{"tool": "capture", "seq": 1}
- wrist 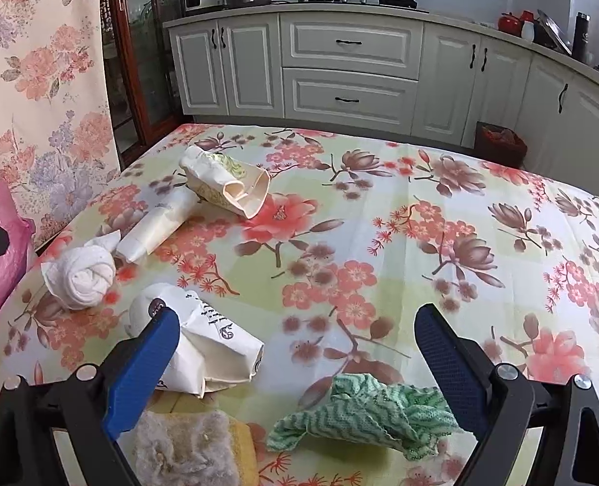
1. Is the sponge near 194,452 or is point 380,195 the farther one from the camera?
point 380,195
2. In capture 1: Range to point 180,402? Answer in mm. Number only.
166
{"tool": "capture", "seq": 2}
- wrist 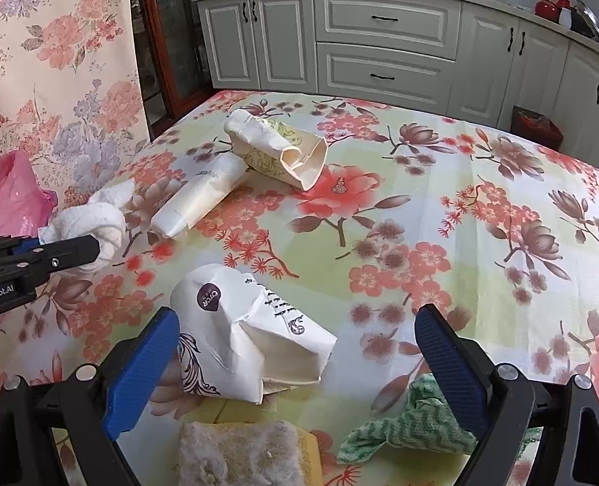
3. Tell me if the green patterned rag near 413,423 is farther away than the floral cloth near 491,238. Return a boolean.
false
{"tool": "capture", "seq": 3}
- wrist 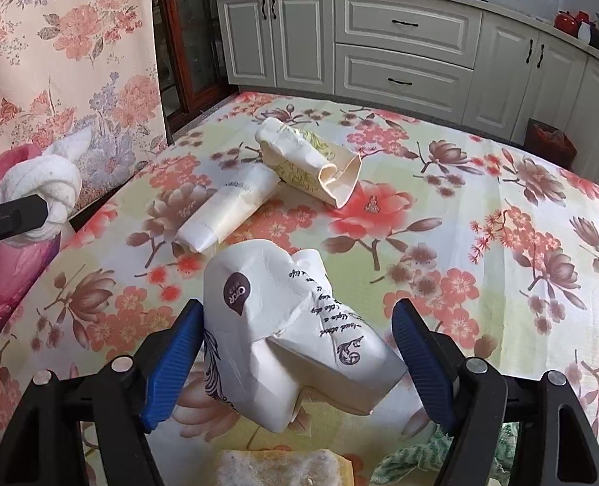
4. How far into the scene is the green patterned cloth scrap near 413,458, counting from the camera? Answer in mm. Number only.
113
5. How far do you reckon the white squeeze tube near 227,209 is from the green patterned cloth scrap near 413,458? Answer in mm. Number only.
202
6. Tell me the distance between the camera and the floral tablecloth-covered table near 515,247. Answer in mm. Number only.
211
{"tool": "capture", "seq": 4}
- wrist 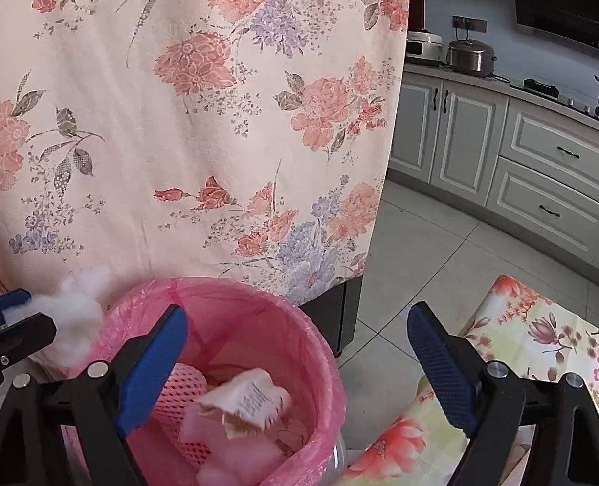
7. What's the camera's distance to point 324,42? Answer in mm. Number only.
349
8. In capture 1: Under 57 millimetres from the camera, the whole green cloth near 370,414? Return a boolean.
false
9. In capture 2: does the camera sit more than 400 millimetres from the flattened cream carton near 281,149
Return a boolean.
false
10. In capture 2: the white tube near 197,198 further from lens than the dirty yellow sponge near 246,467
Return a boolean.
true
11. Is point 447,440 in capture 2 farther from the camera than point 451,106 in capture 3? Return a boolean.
false
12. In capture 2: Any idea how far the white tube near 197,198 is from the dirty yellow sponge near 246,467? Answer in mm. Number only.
186
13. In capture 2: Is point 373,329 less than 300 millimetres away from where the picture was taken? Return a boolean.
true
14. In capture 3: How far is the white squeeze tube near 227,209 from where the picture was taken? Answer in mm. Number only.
219
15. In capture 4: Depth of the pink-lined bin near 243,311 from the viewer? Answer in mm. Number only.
304
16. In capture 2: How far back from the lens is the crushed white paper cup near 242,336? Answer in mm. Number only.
128
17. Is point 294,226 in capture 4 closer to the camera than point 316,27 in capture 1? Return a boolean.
true
